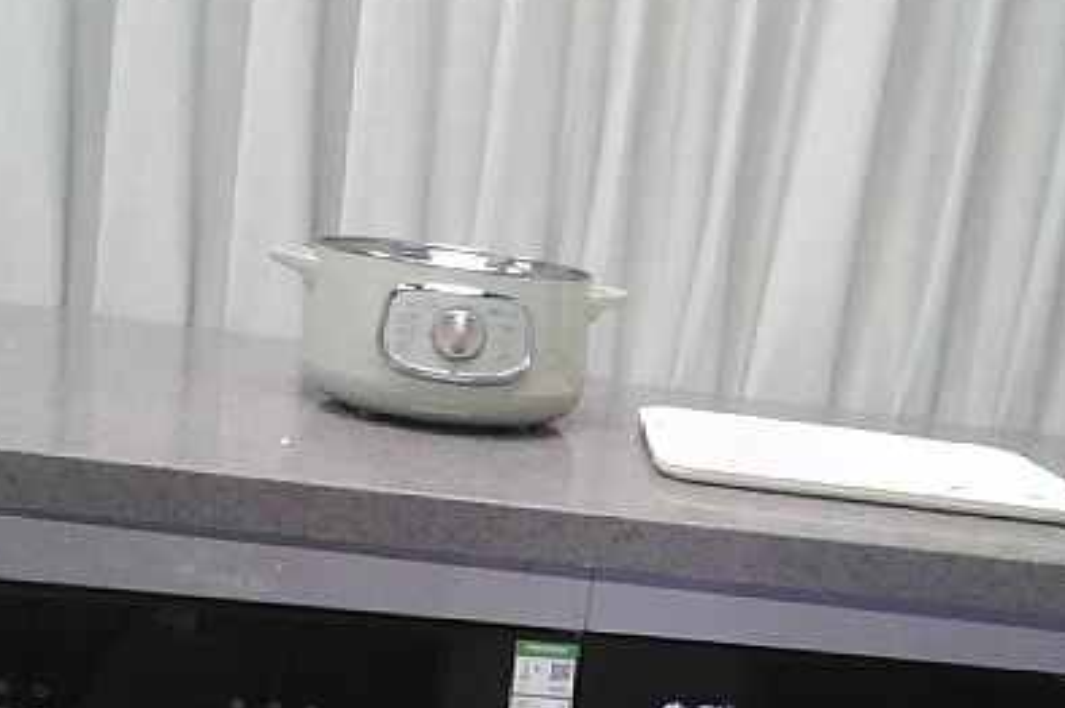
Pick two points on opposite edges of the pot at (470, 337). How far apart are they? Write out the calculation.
Real span ≈ 23.2 cm
Edge pixels: (306, 314), (587, 354)
Span in pixels = √((587 − 306)² + (354 − 314)²) = 284 px
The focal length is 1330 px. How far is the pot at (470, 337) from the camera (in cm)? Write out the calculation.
Depth = focal length × real span / span in pixels = 1330 × 23.2 / 284 = 108.6 cm
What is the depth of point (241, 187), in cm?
143.6
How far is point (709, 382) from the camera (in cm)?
153.7
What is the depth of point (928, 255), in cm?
152.6
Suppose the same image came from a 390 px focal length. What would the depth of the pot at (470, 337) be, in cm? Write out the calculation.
Depth = focal length × real span / span in pixels = 390 × 23.2 / 284 = 31.9 cm
